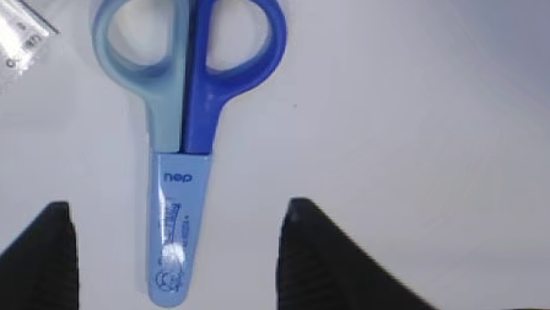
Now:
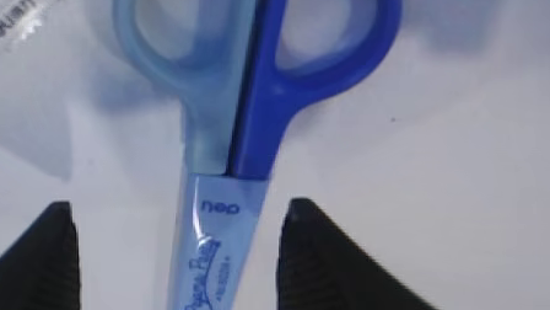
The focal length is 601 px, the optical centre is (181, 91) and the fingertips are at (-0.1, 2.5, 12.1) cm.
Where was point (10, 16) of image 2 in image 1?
[24, 47]
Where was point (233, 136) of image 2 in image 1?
[182, 123]
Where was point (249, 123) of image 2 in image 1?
[193, 112]
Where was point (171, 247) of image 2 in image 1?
[144, 213]
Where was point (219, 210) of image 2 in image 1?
[177, 180]
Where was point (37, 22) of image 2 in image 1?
[42, 51]
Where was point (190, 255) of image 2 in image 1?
[159, 216]
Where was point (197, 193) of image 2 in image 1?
[159, 168]
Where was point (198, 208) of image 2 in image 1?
[161, 179]
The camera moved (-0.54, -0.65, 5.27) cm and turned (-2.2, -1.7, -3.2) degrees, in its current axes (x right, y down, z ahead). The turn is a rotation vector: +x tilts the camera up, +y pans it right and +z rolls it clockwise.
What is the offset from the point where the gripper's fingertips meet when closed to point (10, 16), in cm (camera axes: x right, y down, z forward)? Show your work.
Same point in image 1: (24, 47)
Lens distortion: small
Corrected for the turn = (24, 47) rotated by (2.2, 1.7, 3.2) degrees = (46, 16)
Disparity in x = 46 - 10 = 36 px
Pixels from centre = 46 - 181 = -135 px
Depth = (focal length * move right - pixels from centre * move ahead) / disparity = (601 * (-0.54) - (-135) * 5.27) / 36 = (-324.54 - (-711.45)) / 36 = 386.91 / 36 = 10.7 cm
Right of the camera = (x - centre x) * depth / focal length = (10 - 181) * 10.7 / 601 = -3.0 cm
Down from the camera = (y - centre y) * depth / focal length = (16 - 91) * 10.7 / 601 = -1.3 cm
From the fingertips = (right, down, depth) - fingertips = (-3.0, -1.3, 10.7) - (-0.1, 2.5, 12.1) = (-2.9, -3.8, -1.4) cm
Between the fingers? no
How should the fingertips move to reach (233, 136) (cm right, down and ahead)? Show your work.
Same point in image 1: (182, 123)
Lens distortion: small
Corrected for the turn = (182, 123) rotated by (2.2, 1.7, 3.2) degrees = (199, 100)
Disparity in y = 100 - 136 = -36 px
Pixels from centre = 100 - 91 = 9 px
Depth = (focal length * move down - pixels from centre * move ahead) / disparity = (601 * (-0.65) - 9 * 5.27) / (-36) = (-390.65 - 47.43) / (-36) = -438.08 / (-36) = 12.2 cm
Right of the camera = (x - centre x) * depth / focal length = (233 - 181) * 12.2 / 601 = 1.1 cm
Down from the camera = (y - centre y) * depth / focal length = (136 - 91) * 12.2 / 601 = 0.9 cm
From the fingertips = (right, down, depth) - fingertips = (1.1, 0.9, 12.2) - (-0.1, 2.5, 12.1) = (1.2, -1.6, 0.1) cm
Between the fingers? maybe
